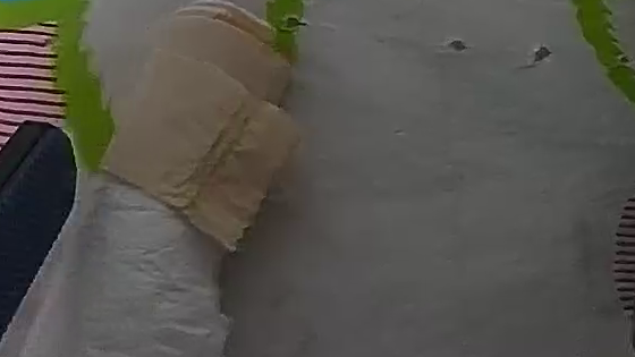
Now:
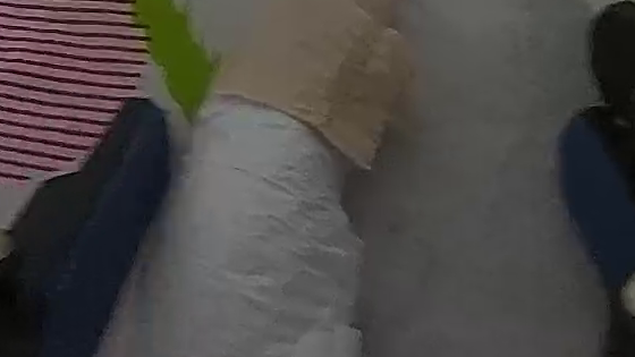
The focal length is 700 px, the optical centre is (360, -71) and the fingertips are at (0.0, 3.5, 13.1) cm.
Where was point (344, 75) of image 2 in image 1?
[213, 155]
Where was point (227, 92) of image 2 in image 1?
[105, 168]
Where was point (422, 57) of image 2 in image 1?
[314, 128]
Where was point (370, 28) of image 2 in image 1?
[247, 105]
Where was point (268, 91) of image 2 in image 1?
[134, 170]
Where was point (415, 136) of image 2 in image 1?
[304, 209]
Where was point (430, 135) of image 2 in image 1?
[320, 208]
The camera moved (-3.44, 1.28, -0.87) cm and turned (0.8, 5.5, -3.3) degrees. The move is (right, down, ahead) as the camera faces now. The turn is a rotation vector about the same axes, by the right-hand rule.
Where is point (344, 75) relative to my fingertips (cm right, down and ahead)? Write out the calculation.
In image 1: (213, 155)
Lens distortion: noticeable, but triangulation still works here
Corrected for the turn = (213, 155) rotated by (-0.8, -5.5, 3.3) degrees = (127, 161)
Disparity in x = 127 - 344 = -217 px
Pixels from centre = 127 - 360 = -233 px
Depth = (focal length · move right - pixels from centre · move ahead) / disparity = (700 · (-3.44) - (-233) · (-0.87)) / (-217) = (-2408 - 202.71) / (-217) = -2610.71 / (-217) = 12.0 cm
Right of the camera = (x - centre x) · depth / focal length = (344 - 360) · 12.0 / 700 = -0.3 cm
Down from the camera = (y - centre y) · depth / focal length = (75 - (-71)) · 12.0 / 700 = 2.5 cm
Offset = (right, down, depth) - fingertips = (-0.3, 2.5, 12.0) - (0.0, 3.5, 13.1) = (-0.3, -1.0, -1.1) cm
Between the fingers? maybe
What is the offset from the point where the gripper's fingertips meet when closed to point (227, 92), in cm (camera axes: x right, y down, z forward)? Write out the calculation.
In image 1: (105, 168)
Lens distortion: too large to triangulate
Depth ≈ 11.3 cm
Right of the camera = (x - centre x) · depth / focal length = (227 - 360) · 11.3 / 700 = -2.1 cm
Down from the camera = (y - centre y) · depth / focal length = (92 - (-71)) · 11.3 / 700 = 2.6 cm
Offset = (right, down, depth) - fingertips = (-2.1, 2.6, 11.3) - (0.0, 3.5, 13.1) = (-2.1, -0.9, -1.8) cm
Between the fingers? maybe
